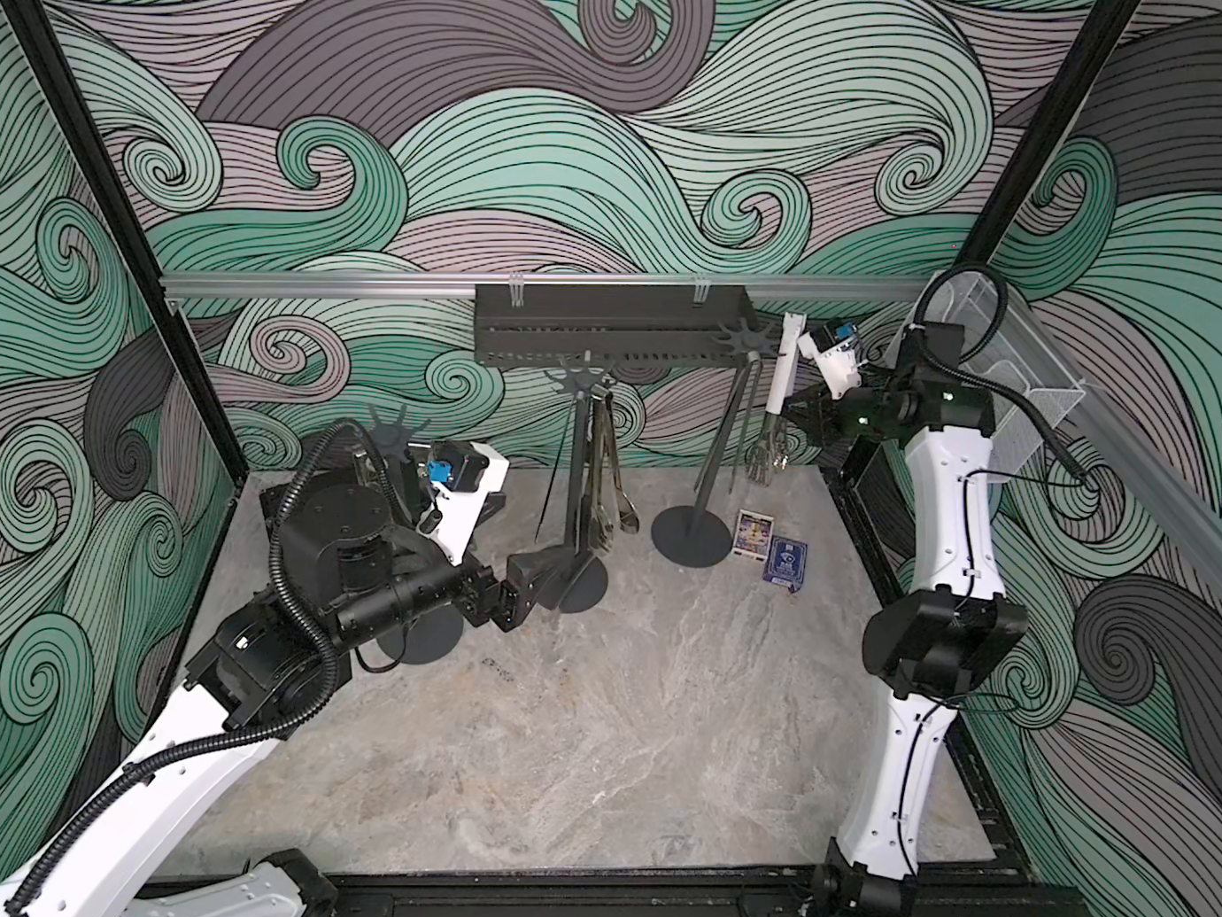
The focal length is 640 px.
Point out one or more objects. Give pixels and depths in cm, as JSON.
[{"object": "slim silver tweezer tongs", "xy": [772, 442], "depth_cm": 87.7}, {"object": "black tipped locking tongs", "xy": [601, 406], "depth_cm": 75.2}, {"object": "blue playing card box", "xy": [785, 563], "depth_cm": 107.7}, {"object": "black base rail", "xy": [818, 905], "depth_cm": 67.6}]
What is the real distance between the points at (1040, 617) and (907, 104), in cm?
67.3
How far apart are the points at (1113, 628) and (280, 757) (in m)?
1.042
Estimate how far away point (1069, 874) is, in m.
0.790
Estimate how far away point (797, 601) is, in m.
1.050
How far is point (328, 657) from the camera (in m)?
0.431
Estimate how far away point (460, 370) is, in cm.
112.4
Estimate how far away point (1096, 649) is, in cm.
76.2
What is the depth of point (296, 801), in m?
0.851
